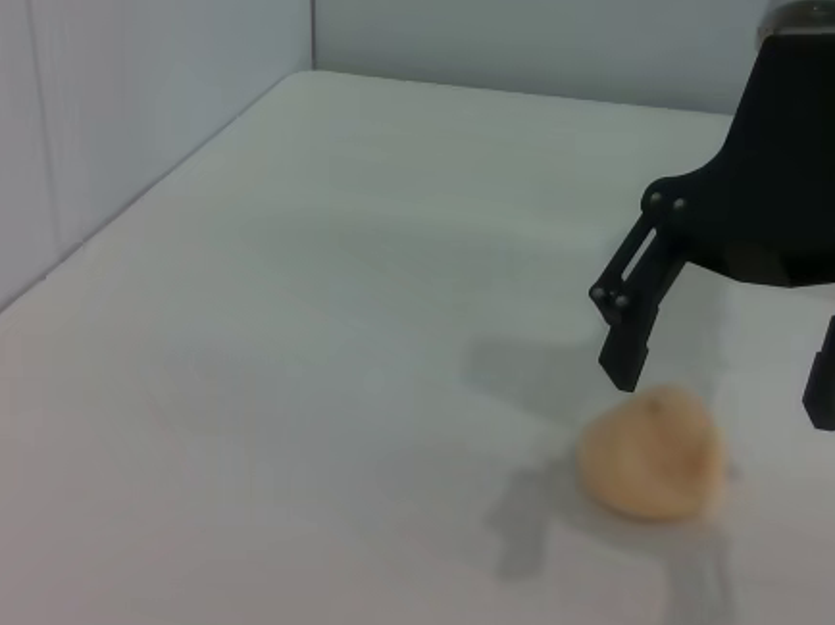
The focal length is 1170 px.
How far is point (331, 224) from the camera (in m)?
0.729
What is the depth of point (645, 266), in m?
0.437
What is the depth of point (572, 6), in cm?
92.3
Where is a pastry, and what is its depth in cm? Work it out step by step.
Position in the image: (653, 456)
Opposite edges: (576, 453), (726, 453)
Apparent size = 726 − 576 = 150 px
Real size ≈ 6.4 cm
Distance from the camera = focal length × real size / apparent size = 1170 × 6.4 / 150 = 49.9 cm
